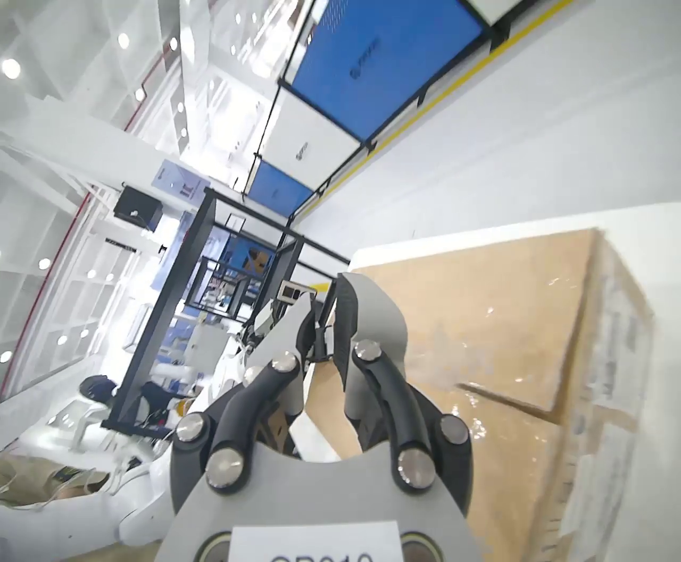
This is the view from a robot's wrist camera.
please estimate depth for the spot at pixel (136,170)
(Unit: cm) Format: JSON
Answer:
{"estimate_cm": 282.7}
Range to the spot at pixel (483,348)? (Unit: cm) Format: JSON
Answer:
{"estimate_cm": 19.6}
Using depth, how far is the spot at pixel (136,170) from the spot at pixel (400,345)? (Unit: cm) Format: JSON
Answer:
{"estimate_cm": 371.3}
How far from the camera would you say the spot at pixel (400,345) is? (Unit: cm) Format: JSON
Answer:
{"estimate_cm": 9.2}
